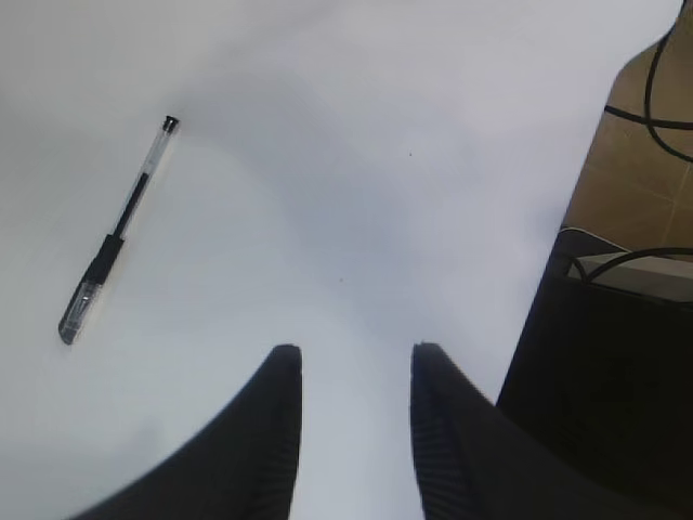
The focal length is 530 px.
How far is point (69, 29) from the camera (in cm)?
35.4
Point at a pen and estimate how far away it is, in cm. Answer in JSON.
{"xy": [94, 276], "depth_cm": 32.0}
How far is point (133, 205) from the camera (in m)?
0.33
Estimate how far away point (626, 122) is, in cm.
110.5
